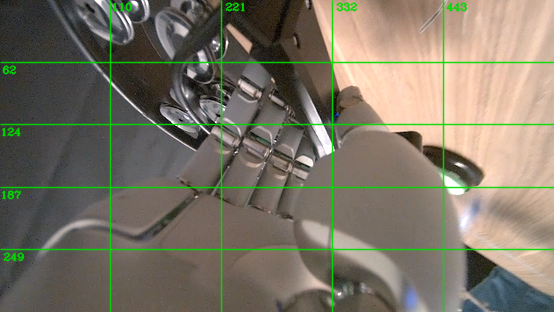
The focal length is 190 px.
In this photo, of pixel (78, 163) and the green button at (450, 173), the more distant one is pixel (78, 163).
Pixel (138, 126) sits 46.9cm from the camera.
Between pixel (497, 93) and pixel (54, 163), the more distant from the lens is pixel (54, 163).
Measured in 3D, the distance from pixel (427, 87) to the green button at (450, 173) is 16.2cm.
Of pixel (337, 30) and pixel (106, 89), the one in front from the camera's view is pixel (337, 30).
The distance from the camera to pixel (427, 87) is 21.4cm.
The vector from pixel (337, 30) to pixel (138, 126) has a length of 48.1cm.
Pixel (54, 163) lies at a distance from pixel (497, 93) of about 73.1cm.
